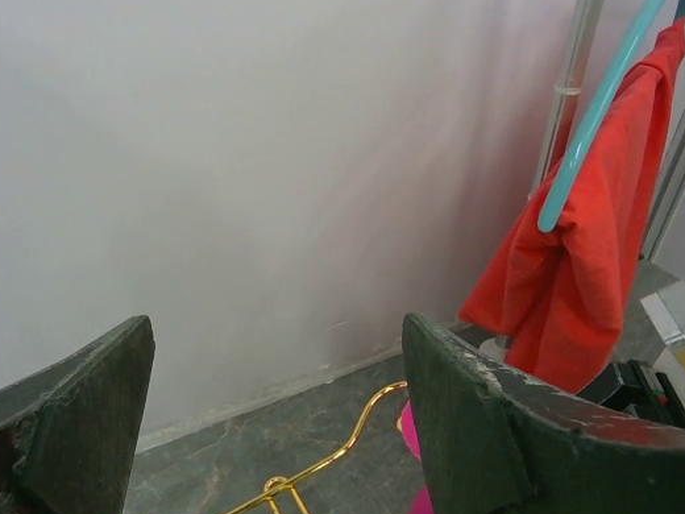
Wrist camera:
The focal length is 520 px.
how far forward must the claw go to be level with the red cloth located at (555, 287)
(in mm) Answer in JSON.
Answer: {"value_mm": 169}
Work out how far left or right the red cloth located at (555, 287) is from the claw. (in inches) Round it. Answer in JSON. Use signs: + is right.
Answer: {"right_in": 9}
